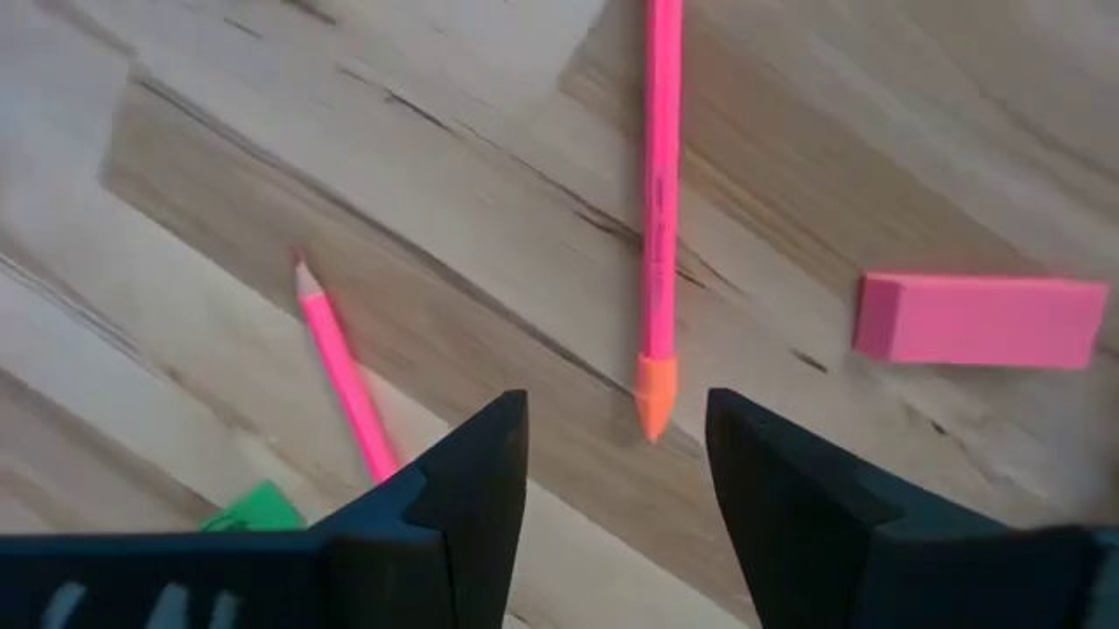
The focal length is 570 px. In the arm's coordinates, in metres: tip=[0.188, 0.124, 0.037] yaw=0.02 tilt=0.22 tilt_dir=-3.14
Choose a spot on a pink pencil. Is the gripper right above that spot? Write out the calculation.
Pink pencil: at (347, 381)
Going straight down, the gripper lands at: (648, 323)
Offset right in the picture ≈ -0.091 m
Offset up in the picture ≈ -0.024 m
Picture right, in the arm's axes = (cos(yaw), sin(yaw)) = (cos(0.02), sin(0.02)) = (1.000, 0.020)
Picture up, in the arm's axes = (-sin(yaw), cos(yaw)) = (-0.020, 1.000)
Move = offset right × picture right + offset up × picture up = -0.091 × (1.000, 0.020) + (-0.024) × (-0.020, 1.000) = (-0.091, -0.026) m
Goal = tip + move = (0.188, 0.124) + (-0.091, -0.026) = (0.097, 0.098) m
Length of the move = √((-0.091)² + (-0.026)²) = 0.095 m
Lined up (within 0.02 m)? 0.095 ≥ 0.02, so no
